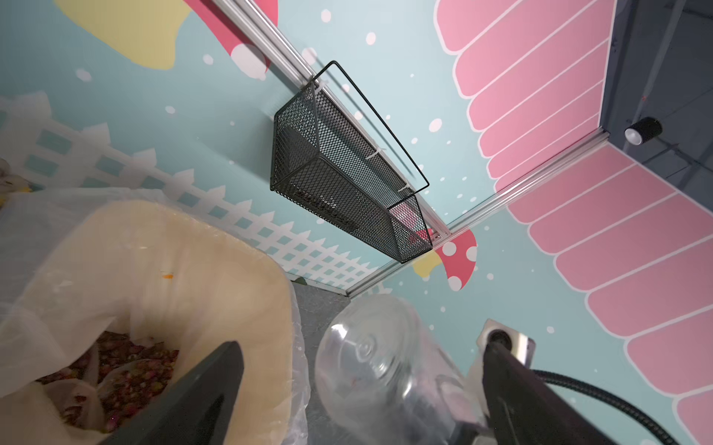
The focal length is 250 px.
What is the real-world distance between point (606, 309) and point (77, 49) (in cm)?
102.8

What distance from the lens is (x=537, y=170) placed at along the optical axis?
0.76 metres

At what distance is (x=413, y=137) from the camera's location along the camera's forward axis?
559 millimetres

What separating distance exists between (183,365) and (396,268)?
0.71 metres

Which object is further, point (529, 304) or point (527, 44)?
point (529, 304)

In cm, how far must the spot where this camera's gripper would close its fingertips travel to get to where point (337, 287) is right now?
90.4

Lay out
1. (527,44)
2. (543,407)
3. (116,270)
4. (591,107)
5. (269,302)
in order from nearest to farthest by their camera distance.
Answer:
(543,407)
(116,270)
(269,302)
(527,44)
(591,107)

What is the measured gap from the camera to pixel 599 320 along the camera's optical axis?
0.57m

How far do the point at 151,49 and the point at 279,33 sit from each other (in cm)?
16.4

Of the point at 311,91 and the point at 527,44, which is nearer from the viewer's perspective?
the point at 311,91

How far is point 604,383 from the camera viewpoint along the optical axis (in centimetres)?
53.7

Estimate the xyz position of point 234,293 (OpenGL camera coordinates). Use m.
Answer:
(-0.167, -0.096, -0.330)

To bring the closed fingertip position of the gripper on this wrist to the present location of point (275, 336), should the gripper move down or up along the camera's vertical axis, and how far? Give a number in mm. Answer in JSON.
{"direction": "down", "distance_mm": 86}

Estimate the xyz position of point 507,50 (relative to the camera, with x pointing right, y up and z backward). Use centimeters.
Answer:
(28.0, 29.5, -47.4)

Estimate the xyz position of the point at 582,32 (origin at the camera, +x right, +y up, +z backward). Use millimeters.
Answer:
(439, 340, -491)

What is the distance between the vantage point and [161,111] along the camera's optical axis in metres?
0.37

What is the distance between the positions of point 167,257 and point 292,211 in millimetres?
349

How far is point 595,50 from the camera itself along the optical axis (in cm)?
52.6

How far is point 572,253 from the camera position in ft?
2.12

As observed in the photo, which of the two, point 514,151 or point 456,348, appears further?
point 456,348

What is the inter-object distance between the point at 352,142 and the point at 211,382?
16.68 inches

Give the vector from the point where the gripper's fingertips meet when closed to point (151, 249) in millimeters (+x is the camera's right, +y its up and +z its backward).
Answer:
(-200, 20, -142)

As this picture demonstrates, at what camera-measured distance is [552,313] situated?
0.63 metres

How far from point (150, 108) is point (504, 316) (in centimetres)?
88.0

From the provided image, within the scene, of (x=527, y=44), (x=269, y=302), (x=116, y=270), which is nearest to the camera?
(x=116, y=270)

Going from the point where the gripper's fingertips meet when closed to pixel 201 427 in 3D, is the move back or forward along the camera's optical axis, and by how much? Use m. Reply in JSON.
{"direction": "back", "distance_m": 0.017}

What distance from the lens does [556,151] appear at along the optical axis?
73.3 cm
